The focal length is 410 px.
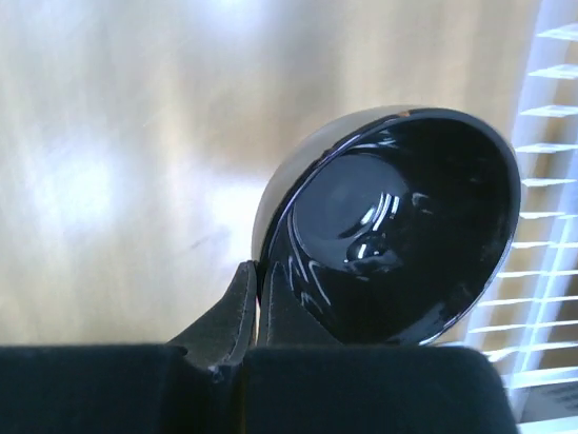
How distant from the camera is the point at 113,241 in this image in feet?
0.982

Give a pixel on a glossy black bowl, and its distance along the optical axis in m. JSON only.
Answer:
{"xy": [394, 236], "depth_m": 0.205}

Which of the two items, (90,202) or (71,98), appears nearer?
(71,98)

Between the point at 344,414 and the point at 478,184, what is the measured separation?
163mm

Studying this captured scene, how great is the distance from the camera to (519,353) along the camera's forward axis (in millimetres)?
407

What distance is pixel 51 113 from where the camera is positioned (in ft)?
0.859

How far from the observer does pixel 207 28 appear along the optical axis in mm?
268

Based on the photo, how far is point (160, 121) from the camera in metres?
0.280

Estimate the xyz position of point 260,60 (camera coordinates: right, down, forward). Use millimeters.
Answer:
(-20, -107, 283)

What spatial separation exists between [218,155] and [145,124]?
0.053 m

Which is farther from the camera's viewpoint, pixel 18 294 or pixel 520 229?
pixel 520 229

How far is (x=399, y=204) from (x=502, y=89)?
20.5cm

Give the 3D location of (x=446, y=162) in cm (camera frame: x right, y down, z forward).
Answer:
(6.6, -2.3, 17.4)

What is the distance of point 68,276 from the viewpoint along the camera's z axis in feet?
0.983

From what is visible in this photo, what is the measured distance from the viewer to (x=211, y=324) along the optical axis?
0.090m

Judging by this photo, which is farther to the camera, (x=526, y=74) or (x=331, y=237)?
(x=526, y=74)

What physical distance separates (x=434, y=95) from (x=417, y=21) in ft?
0.184

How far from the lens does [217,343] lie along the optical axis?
0.078 m
